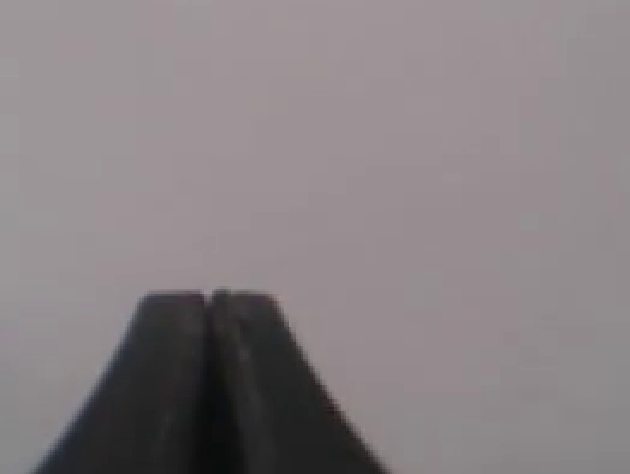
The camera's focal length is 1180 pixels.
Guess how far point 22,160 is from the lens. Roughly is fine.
around 70 cm
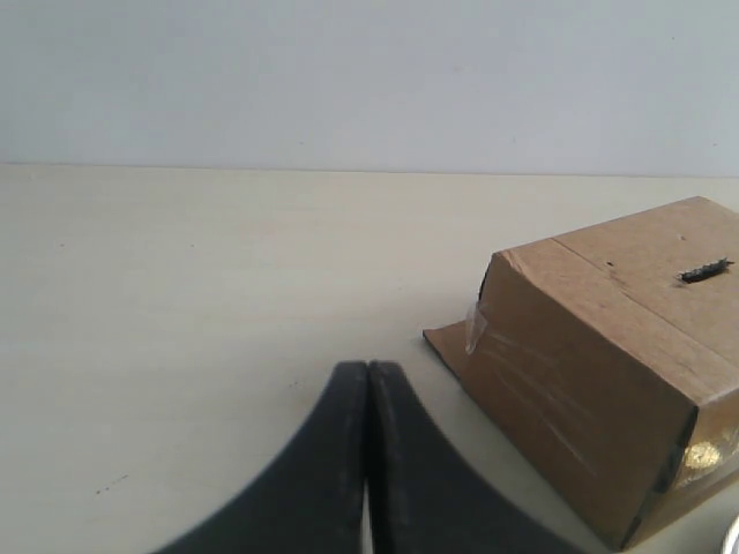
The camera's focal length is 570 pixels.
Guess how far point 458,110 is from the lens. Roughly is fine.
around 66 cm
